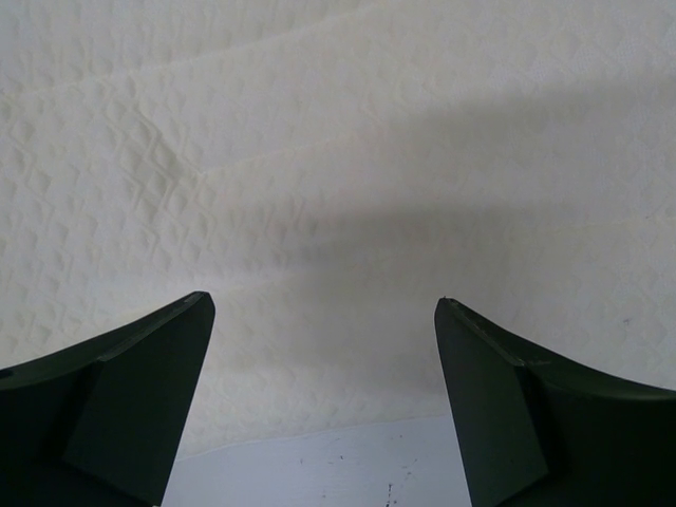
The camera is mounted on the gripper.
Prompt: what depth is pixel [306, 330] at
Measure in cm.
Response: Approximately 21.4cm.

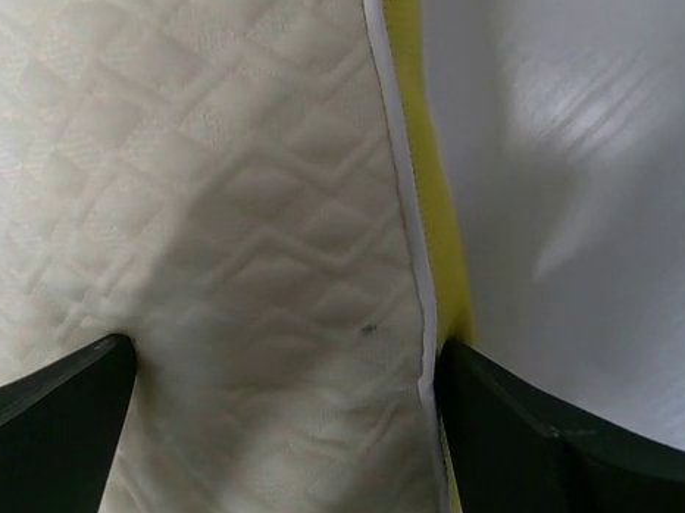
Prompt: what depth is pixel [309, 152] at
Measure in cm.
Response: Approximately 11.5cm.

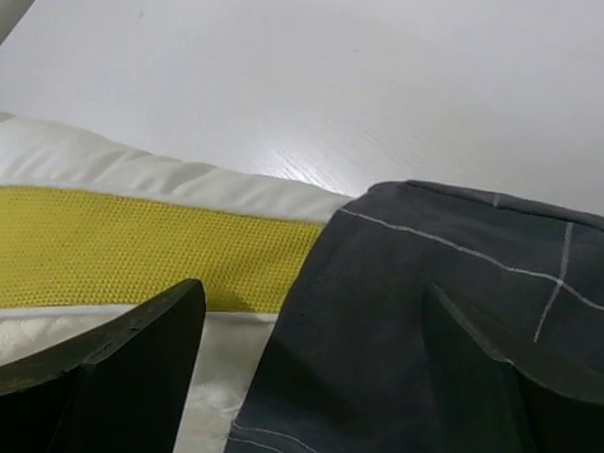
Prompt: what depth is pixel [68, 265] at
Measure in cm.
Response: Approximately 17.4cm.

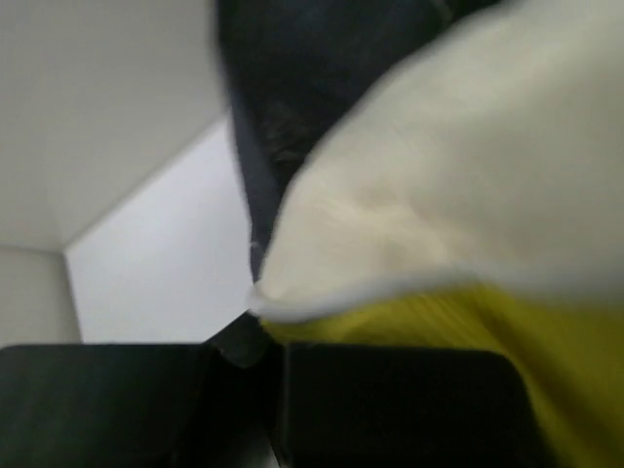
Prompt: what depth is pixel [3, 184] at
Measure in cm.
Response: Approximately 50.0cm.

